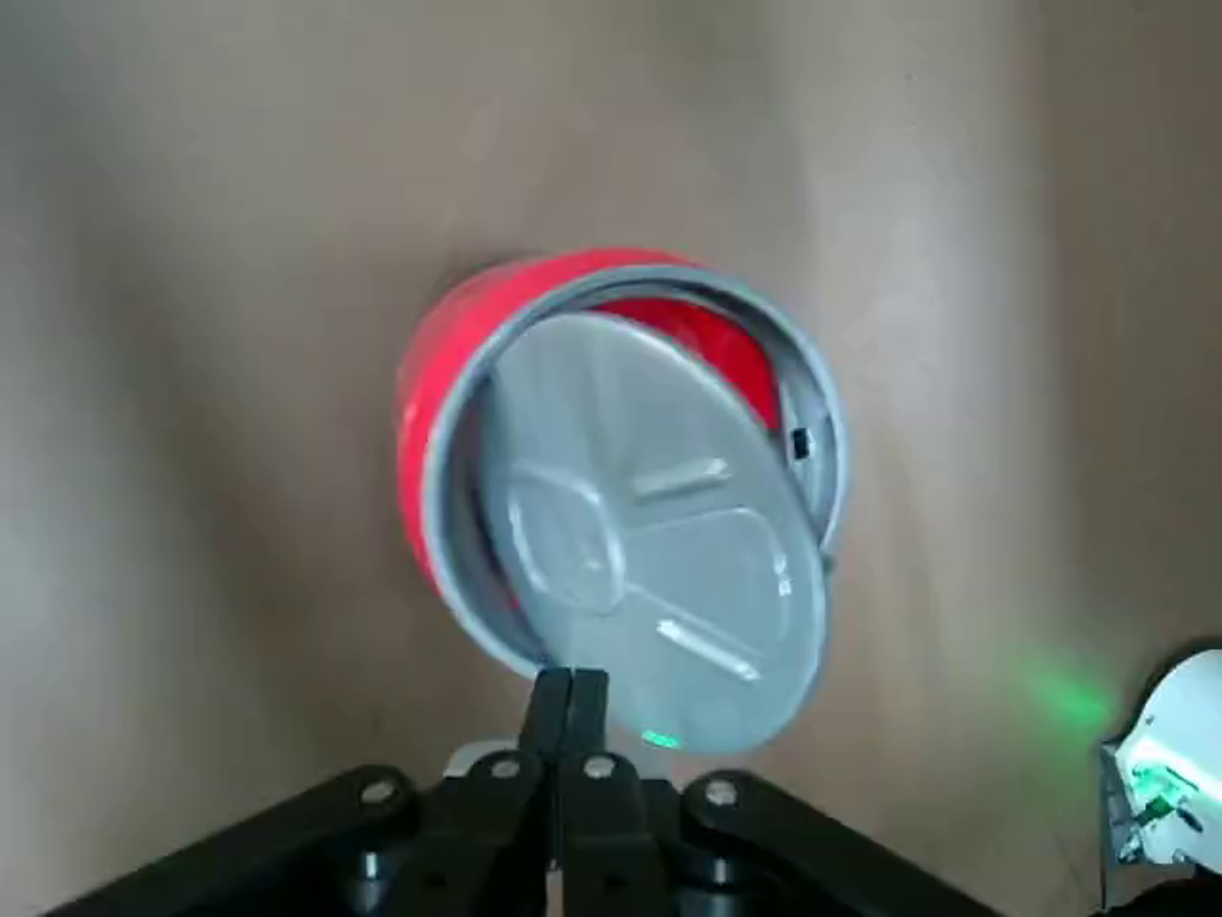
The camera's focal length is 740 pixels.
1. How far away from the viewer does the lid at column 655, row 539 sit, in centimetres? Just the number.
26.8
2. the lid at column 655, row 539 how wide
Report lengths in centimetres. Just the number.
11.0
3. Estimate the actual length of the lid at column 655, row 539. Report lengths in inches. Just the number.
6.2
